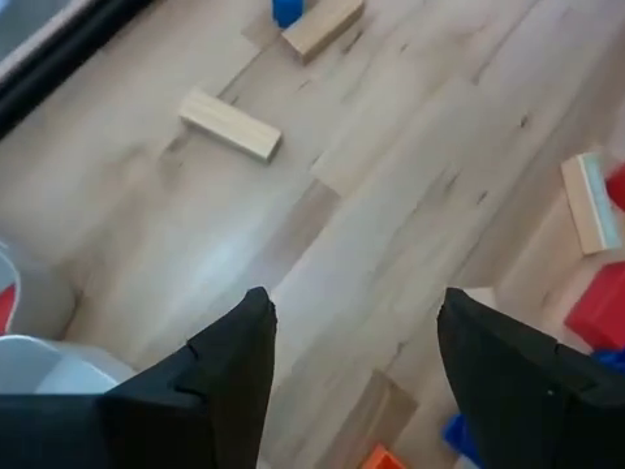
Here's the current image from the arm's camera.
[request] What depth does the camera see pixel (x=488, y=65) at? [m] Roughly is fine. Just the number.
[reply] 0.36
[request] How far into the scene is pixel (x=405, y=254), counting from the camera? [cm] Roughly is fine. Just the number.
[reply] 32
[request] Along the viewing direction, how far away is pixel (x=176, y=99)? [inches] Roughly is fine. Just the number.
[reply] 13
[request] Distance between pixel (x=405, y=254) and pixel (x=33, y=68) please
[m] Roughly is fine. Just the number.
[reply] 0.31
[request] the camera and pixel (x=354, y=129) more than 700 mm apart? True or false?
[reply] false
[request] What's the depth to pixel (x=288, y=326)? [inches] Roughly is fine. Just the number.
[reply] 12
